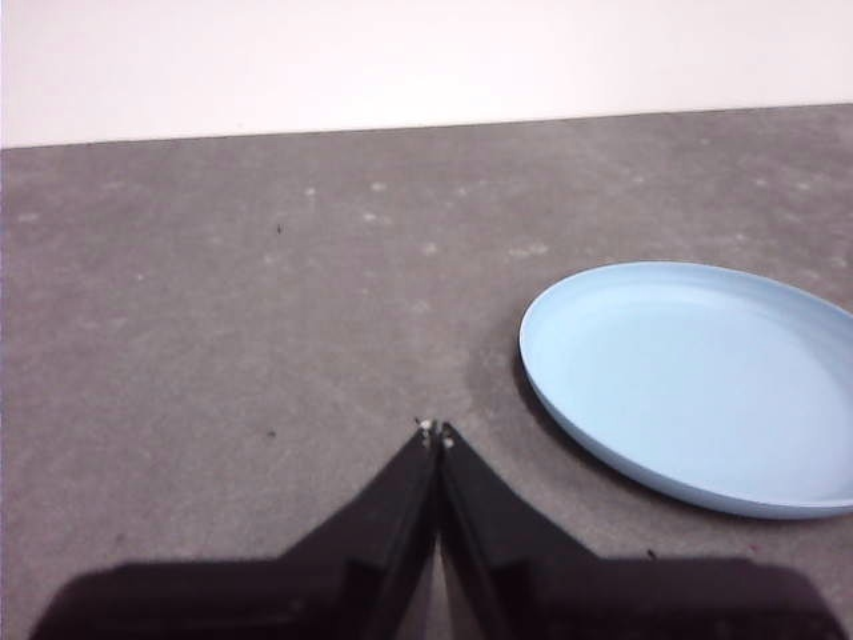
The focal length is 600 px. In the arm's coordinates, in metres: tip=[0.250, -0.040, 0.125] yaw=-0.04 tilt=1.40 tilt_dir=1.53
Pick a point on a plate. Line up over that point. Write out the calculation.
Plate: pixel (693, 382)
Going straight down, the gripper lands: below the image
Error right in the image: about 0.144 m
Error up in the image: about 0.175 m
Image right, in the arm's axes = (cos(yaw), sin(yaw)) = (cos(-0.04), sin(-0.04)) = (0.999, -0.040)
Image up, in the arm's axes = (-sin(yaw), cos(yaw)) = (0.040, 0.999)
Move = error right * image right + error up * image up = 0.144 * (0.999, -0.040) + 0.175 * (0.040, 0.999) = (0.151, 0.169) m
Goal = tip + move = (0.250, -0.040) + (0.151, 0.169) = (0.401, 0.129) m
Length of the move = sqrt(0.151^2 + 0.169^2) = 0.227 m
Lined up before the move (within 0.02 m)? 0.227 >= 0.02, so no
